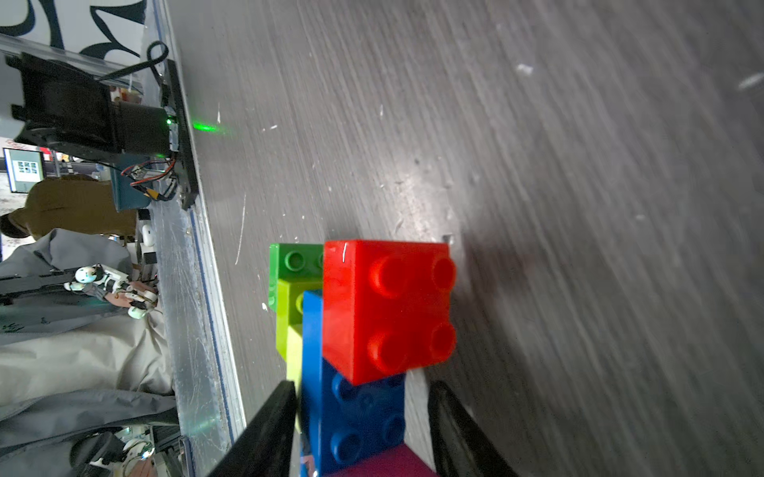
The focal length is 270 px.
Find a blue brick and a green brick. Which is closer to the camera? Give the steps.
Blue brick: at (354, 423), depth: about 7.7 cm
Green brick: at (295, 259), depth: about 12.5 cm
Compare the depths: 7.7 < 12.5
Closer: blue brick
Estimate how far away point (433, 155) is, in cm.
10.4
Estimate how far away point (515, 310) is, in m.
0.09
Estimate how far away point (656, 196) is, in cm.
6.3
